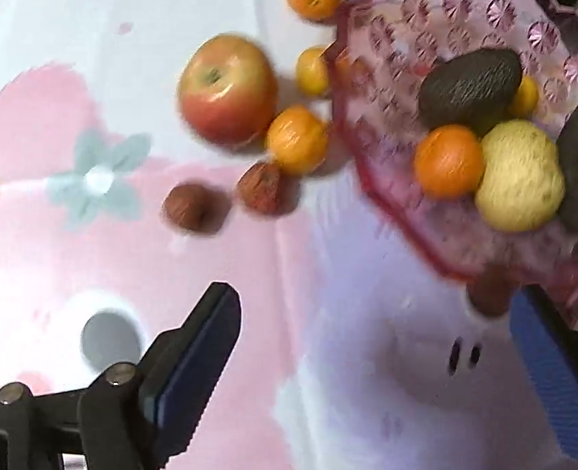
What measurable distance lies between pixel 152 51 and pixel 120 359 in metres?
0.218

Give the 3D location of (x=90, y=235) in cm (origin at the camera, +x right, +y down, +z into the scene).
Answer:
(-12.8, 0.3, 25.0)

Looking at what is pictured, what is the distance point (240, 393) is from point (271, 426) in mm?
26

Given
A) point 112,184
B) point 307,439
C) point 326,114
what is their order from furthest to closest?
point 326,114 → point 112,184 → point 307,439

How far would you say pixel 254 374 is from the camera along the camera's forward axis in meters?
0.238

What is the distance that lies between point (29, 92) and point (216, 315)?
280 mm

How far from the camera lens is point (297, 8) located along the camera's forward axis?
294mm

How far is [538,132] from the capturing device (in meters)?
0.228

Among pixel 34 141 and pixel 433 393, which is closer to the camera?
pixel 433 393

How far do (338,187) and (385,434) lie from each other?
161mm

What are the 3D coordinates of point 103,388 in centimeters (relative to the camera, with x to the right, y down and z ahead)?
(-4.0, 3.2, 7.8)

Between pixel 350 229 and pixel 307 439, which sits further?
pixel 350 229

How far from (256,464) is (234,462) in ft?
0.042

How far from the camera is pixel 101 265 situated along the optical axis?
0.808ft

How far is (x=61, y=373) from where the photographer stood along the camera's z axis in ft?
0.742

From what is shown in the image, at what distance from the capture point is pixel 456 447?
9.17 inches

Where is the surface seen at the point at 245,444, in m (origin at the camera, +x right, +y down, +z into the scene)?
(-0.030, 0.123, 0.227)

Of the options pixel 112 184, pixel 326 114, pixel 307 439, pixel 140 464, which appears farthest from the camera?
pixel 326 114

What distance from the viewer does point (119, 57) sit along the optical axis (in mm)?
286

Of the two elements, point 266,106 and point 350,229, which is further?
point 350,229

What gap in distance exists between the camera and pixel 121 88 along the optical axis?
10.99 inches

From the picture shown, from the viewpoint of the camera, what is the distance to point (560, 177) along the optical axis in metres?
0.217

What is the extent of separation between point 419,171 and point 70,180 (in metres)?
0.228
